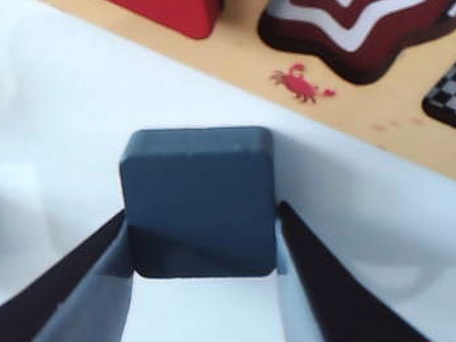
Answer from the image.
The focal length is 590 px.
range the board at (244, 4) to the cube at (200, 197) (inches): 1.6
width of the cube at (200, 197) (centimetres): 3.1
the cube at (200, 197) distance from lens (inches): 4.7
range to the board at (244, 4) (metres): 0.102
